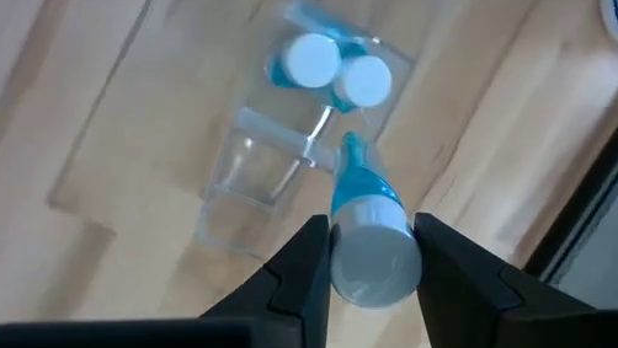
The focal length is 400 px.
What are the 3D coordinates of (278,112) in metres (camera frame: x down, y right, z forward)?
(-0.041, -0.020, 0.270)

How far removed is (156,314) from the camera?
0.29 meters

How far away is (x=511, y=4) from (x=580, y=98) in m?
0.11

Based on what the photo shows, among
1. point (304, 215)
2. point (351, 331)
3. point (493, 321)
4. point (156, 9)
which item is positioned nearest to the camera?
point (493, 321)

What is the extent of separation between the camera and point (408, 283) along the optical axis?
0.09m

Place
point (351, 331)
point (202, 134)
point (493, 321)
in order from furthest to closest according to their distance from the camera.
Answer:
point (351, 331), point (202, 134), point (493, 321)

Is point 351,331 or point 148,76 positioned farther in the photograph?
point 351,331

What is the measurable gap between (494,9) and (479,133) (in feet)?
0.30

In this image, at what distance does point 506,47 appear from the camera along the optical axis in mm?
291

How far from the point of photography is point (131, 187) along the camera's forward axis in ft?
0.87

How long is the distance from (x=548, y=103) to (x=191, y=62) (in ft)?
0.90

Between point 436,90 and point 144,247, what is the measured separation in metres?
0.23

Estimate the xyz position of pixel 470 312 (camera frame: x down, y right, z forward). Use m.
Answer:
(0.024, 0.028, 0.068)

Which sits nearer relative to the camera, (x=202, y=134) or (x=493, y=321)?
(x=493, y=321)

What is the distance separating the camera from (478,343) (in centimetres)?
6.6

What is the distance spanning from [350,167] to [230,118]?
15.0 cm

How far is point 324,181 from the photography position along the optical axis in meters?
0.29

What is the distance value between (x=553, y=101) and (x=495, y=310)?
1.039 feet

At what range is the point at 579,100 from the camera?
318 millimetres

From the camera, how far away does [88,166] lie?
256 millimetres

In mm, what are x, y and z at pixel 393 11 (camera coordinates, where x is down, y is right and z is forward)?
(-110, 57, 267)

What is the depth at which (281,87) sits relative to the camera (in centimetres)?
26.6
